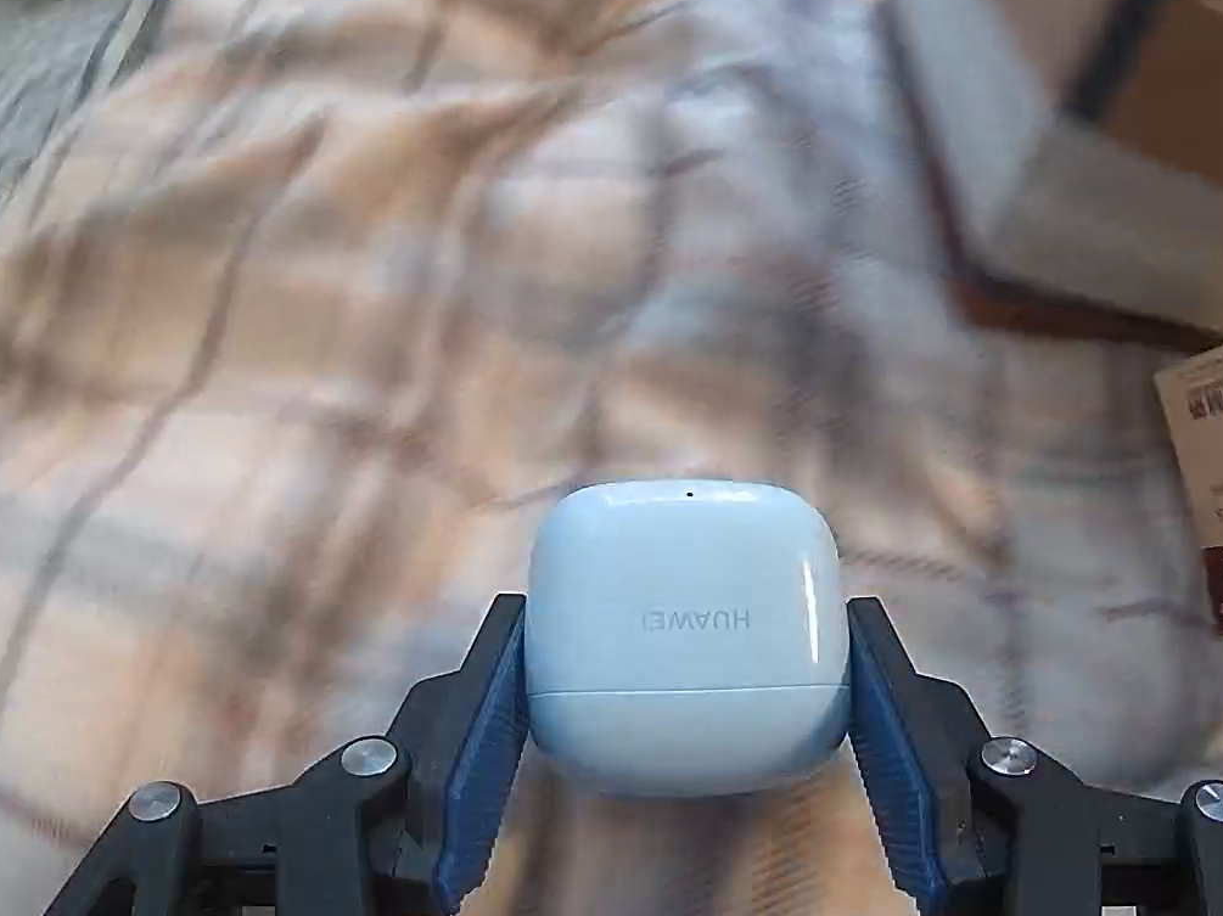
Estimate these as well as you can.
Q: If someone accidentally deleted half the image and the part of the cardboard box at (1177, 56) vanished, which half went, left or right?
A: right
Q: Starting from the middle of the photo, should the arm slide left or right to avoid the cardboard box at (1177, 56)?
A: left
